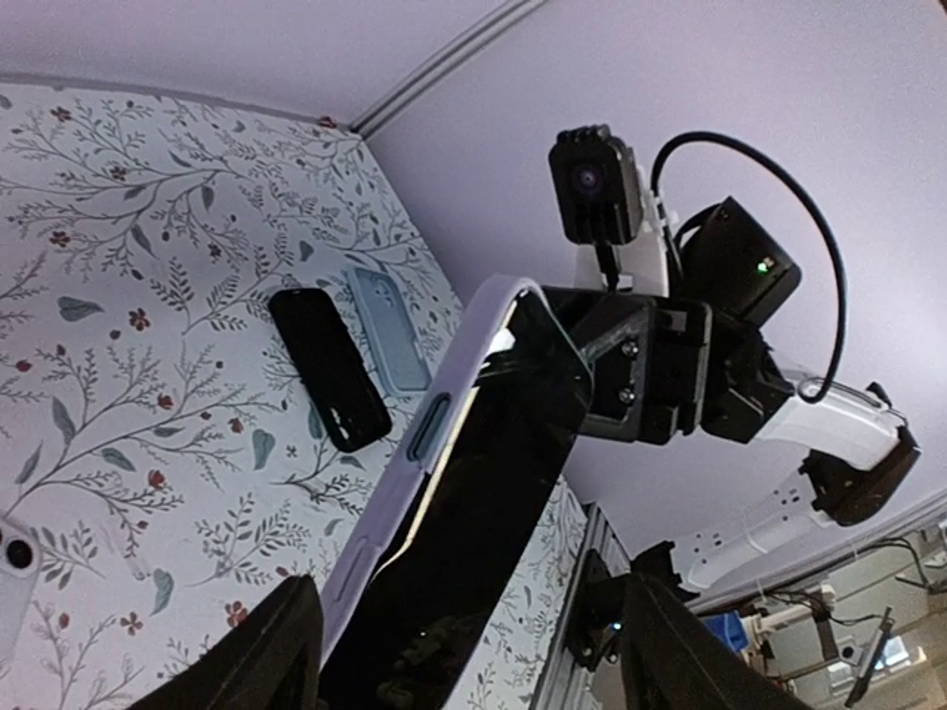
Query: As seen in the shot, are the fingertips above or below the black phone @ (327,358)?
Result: Below.
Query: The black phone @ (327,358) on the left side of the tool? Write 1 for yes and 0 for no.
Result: 1
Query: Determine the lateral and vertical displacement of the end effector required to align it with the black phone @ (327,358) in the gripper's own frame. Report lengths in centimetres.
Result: 12.5 centimeters left / 10.6 centimeters down.
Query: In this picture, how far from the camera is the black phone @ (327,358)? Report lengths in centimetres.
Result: 42.9 centimeters.
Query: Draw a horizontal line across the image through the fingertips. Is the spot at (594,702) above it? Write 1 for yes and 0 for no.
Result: 0.
